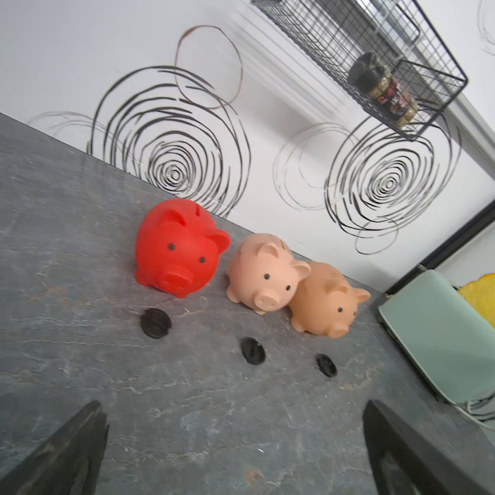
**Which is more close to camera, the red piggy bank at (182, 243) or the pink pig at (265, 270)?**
The red piggy bank

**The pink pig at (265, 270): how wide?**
9.8cm

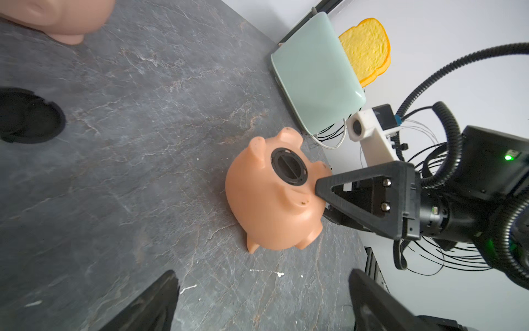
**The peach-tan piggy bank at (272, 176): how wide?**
11.4cm

